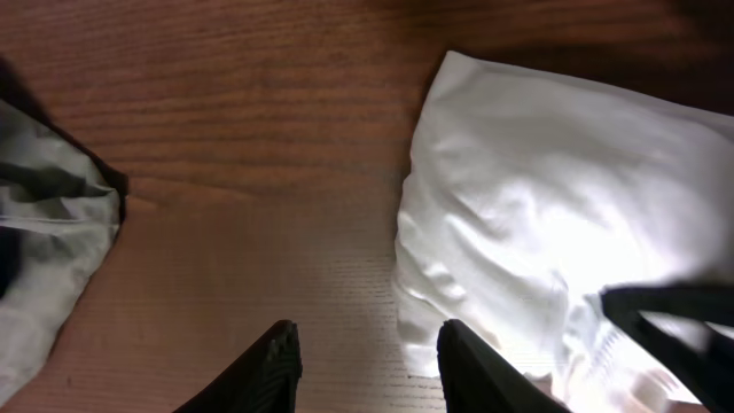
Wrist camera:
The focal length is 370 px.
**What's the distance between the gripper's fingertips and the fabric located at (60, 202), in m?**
Roughly 0.250 metres

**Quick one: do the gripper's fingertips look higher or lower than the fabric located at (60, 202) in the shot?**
Lower

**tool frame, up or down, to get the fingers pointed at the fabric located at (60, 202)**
Down

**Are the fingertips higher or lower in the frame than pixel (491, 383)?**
Higher

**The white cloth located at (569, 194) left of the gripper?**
No

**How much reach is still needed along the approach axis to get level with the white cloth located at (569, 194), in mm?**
Roughly 76 millimetres

